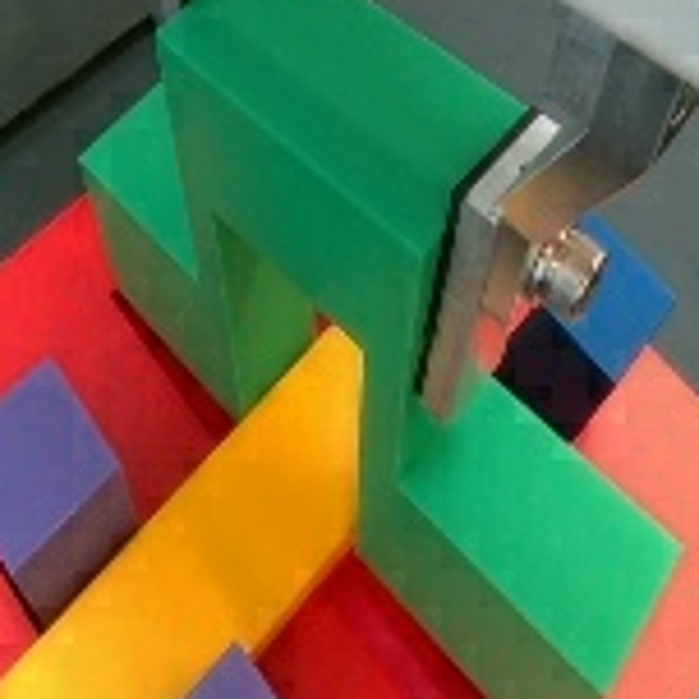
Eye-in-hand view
Question: Need the closer of the surface at (434, 480) and the surface at (535, 374) to the camera.
Answer: The surface at (434, 480) is the nearer one.

Question: Need the closer of the surface at (411, 406) and the surface at (301, 383) to the camera.
Answer: The surface at (411, 406) is the nearer one.

Question: Need the closer of the surface at (25, 255) and the surface at (250, 52) to the camera.
Answer: The surface at (250, 52) is the nearer one.

Question: The surface at (512, 301) — depth, in millimetres? A rough figure will do.
Answer: Looks like 118 millimetres.

Question: How long would a straight line from the surface at (25, 255) to the surface at (301, 383) be, in millimetres? A rough figure will do.
Answer: Looks like 112 millimetres.

Question: How far is the surface at (434, 480) away from the surface at (250, 52), in millimetres? A rough figure will do.
Answer: About 78 millimetres.

